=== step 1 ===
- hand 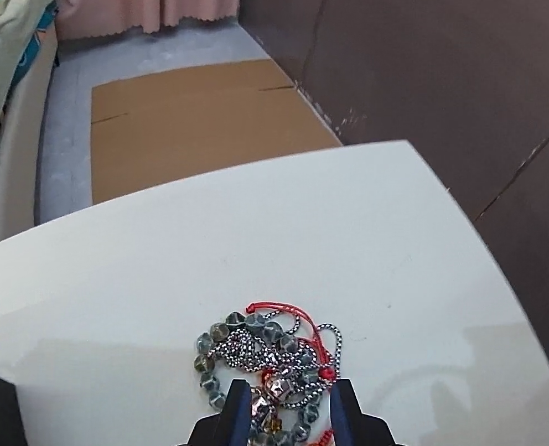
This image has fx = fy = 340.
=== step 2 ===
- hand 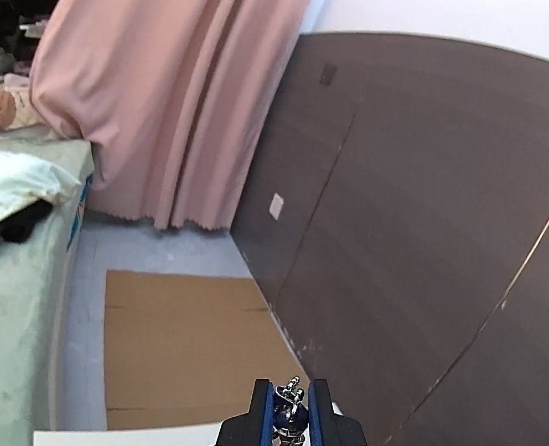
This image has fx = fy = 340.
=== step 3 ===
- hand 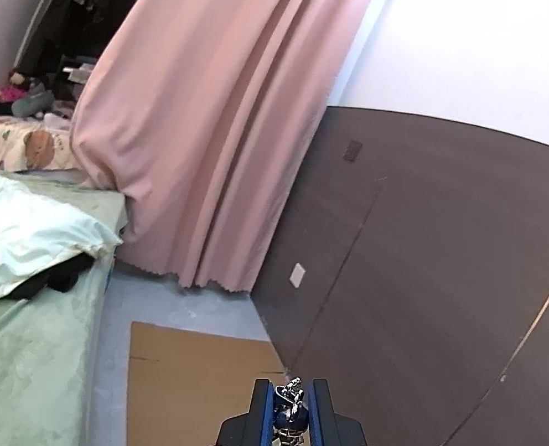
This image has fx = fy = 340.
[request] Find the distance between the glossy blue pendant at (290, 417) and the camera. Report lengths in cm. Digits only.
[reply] 10.1
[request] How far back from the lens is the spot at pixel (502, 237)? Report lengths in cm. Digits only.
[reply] 71.2
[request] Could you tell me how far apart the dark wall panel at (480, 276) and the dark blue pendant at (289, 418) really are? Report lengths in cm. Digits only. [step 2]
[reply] 69.6
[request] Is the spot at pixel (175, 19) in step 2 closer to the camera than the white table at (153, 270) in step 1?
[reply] No
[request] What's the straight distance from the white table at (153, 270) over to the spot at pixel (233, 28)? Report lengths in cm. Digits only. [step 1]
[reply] 159.4
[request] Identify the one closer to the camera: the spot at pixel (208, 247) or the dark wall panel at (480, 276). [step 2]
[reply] dark wall panel at (480, 276)
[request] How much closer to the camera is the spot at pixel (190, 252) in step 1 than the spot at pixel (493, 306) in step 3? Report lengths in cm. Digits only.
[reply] 48.6
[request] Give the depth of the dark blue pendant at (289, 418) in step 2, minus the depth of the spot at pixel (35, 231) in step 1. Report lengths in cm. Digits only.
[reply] -8.1
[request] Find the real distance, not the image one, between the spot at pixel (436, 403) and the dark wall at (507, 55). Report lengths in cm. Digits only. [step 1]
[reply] 58.6
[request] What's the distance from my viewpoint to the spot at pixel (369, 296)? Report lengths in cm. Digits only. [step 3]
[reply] 109.1
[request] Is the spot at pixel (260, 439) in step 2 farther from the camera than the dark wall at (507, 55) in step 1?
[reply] No
